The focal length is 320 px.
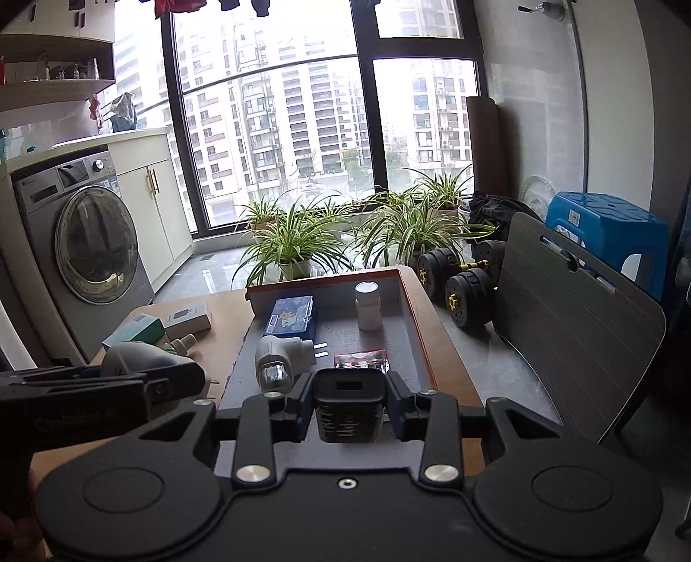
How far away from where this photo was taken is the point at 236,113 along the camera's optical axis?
1.64 meters

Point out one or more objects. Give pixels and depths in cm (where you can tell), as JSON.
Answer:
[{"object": "blue case", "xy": [292, 317], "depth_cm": 40.5}, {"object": "red packet", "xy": [361, 360]}, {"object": "white bottle", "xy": [368, 304], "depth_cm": 39.6}, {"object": "small black charger", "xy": [349, 411], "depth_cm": 12.2}]

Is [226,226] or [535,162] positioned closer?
[535,162]

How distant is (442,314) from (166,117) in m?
2.02

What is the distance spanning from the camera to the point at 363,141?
1.76 m

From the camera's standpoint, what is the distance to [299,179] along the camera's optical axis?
1878 mm

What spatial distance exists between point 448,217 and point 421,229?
151 millimetres

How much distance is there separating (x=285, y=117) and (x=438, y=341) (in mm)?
1837

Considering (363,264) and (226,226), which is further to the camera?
(226,226)

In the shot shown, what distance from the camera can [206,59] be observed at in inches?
56.21

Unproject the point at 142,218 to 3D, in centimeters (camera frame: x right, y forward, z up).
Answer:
(-106.9, 138.6, 44.5)

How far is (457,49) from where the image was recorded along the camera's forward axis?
1391 mm

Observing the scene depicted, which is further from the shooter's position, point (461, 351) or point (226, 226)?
point (226, 226)

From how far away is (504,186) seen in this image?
152.5 cm

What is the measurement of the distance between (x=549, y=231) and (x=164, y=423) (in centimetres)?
82.0

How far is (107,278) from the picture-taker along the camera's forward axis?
1.05m

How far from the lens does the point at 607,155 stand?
754 millimetres

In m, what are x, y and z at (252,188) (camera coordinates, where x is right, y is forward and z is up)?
(-0.609, 1.891, 0.728)
